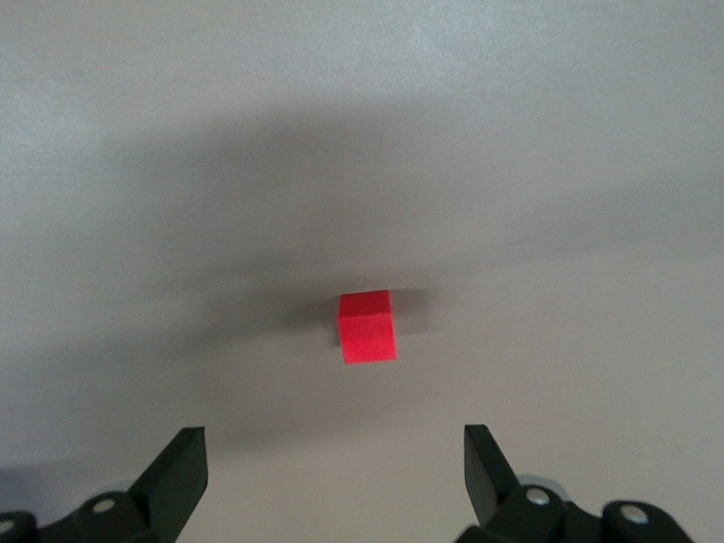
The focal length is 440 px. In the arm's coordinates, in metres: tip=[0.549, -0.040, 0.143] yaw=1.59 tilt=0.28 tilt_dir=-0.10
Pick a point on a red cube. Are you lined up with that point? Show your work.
Red cube: at (365, 325)
Going straight down, the gripper lands at: (353, 275)
Offset right in the picture ~ 0.009 m
Offset up in the picture ~ -0.021 m
Picture right, in the arm's axes = (cos(yaw), sin(yaw)) = (cos(1.59), sin(1.59)) = (-0.019, 1.000)
Picture up, in the arm's axes = (-sin(yaw), cos(yaw)) = (-1.000, -0.019)
Move = offset right * picture right + offset up * picture up = 0.009 * (-0.019, 1.000) + (-0.021) * (-1.000, -0.019) = (0.021, 0.009) m
New position = tip + move = (0.549, -0.040) + (0.021, 0.009) = (0.570, -0.031) m
Length of the move = sqrt(0.021**2 + 0.009**2) = 0.023 m
Lined up (within 0.02 m)? 0.023 >= 0.02, so no
